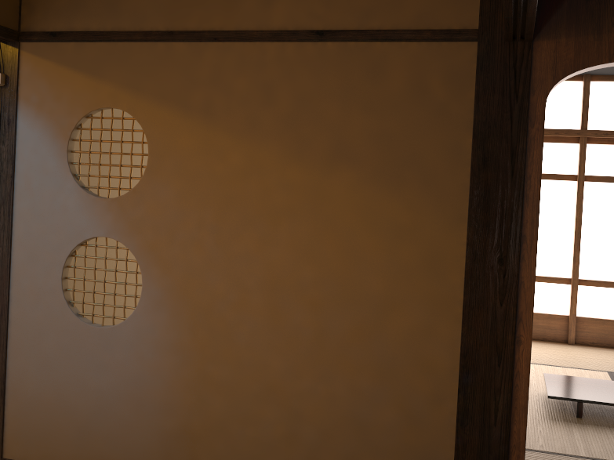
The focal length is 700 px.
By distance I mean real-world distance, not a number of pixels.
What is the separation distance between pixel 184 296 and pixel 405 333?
999 millimetres

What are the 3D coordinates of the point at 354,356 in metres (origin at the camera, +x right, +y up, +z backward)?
(0.20, -0.53, -2.94)

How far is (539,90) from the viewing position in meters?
2.68

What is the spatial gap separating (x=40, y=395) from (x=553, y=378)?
3.37 metres

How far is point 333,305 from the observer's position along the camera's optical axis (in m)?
2.96

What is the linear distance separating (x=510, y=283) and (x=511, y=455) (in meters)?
0.69

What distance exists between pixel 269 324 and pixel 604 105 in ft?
29.9

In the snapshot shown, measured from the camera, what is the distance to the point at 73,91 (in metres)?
3.27

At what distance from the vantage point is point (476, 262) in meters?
2.77

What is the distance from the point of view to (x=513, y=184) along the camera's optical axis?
2.71 metres

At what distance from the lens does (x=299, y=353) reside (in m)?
3.01

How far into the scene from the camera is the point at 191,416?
3.16 meters

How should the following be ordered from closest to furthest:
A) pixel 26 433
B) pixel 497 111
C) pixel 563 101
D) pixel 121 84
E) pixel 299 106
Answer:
pixel 497 111 → pixel 299 106 → pixel 121 84 → pixel 26 433 → pixel 563 101

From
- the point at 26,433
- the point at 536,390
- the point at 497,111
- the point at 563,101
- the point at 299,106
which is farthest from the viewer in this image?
the point at 563,101

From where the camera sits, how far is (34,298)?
3.37 meters

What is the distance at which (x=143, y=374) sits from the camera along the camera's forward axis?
3.23 meters

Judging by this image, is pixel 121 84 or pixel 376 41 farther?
pixel 121 84

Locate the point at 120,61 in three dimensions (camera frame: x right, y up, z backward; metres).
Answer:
(-0.85, 0.77, -3.19)

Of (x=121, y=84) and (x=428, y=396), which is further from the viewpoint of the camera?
(x=121, y=84)

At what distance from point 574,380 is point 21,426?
356cm

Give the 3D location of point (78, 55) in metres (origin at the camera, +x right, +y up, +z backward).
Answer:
(-1.07, 0.82, -3.25)

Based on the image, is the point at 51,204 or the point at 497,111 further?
the point at 51,204

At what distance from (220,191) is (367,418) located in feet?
3.79
